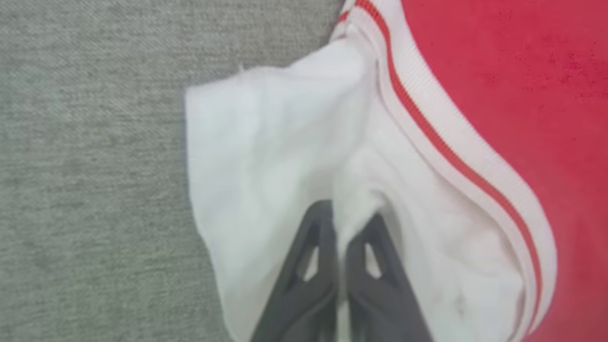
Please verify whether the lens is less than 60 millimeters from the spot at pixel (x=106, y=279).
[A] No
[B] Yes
[A] No
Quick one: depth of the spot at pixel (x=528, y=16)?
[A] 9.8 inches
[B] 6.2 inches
[B] 6.2 inches
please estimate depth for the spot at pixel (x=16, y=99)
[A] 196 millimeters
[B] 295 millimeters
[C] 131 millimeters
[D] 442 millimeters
[C] 131 millimeters
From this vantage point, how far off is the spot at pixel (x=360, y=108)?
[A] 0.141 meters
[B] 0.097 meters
[A] 0.141 meters
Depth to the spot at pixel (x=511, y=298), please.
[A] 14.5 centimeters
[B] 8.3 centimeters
[A] 14.5 centimeters
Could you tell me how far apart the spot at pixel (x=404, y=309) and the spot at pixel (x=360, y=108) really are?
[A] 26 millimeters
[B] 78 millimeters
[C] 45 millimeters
[B] 78 millimeters
